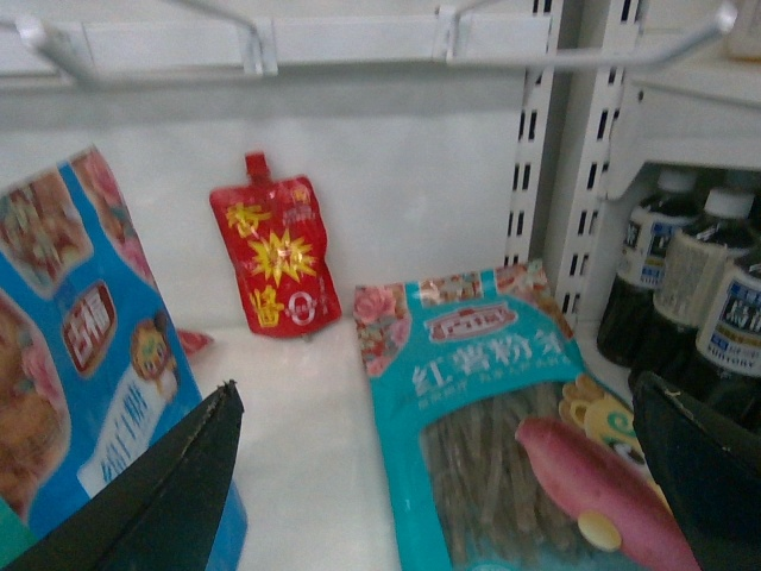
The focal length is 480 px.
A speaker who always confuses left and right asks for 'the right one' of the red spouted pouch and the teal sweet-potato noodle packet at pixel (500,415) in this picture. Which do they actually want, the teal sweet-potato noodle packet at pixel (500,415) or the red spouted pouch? the red spouted pouch
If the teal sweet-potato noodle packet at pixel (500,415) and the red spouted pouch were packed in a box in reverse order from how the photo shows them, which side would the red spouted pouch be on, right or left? right
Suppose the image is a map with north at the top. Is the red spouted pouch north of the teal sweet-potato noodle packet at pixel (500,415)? yes
